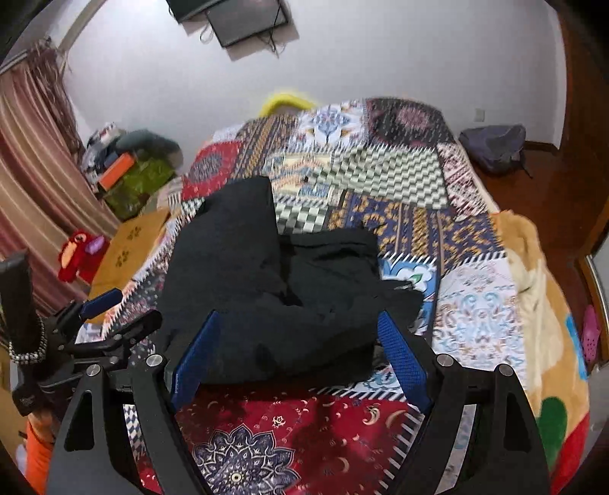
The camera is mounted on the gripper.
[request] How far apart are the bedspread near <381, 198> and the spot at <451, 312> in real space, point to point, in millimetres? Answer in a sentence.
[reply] The straight-line distance between the bedspread near <381, 198> and the spot at <451, 312> is 236 mm.
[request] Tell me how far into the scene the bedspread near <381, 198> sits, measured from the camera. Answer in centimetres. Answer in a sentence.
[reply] From where the picture was taken, the bedspread near <381, 198> is about 37.4 cm away.
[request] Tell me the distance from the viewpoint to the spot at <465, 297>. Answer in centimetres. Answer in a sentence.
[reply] The camera sees the spot at <465, 297> at a depth of 19.3 cm.
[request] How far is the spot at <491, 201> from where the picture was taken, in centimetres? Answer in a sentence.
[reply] The camera sees the spot at <491, 201> at a depth of 33.0 cm.
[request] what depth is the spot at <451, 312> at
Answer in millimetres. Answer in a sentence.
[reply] The camera is separated from the spot at <451, 312> by 193 mm.
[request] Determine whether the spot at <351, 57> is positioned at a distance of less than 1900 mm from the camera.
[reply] yep
